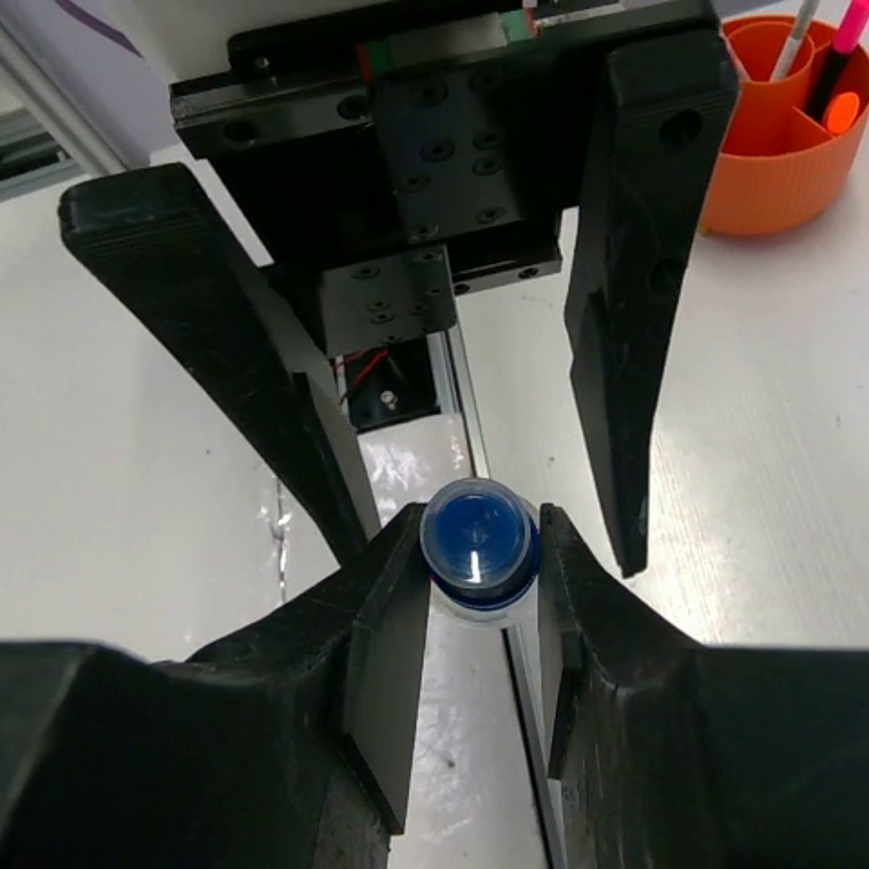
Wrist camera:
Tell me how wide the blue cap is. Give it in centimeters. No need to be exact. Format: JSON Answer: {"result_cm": 2}
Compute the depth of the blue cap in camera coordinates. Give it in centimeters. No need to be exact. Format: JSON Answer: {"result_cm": 11}
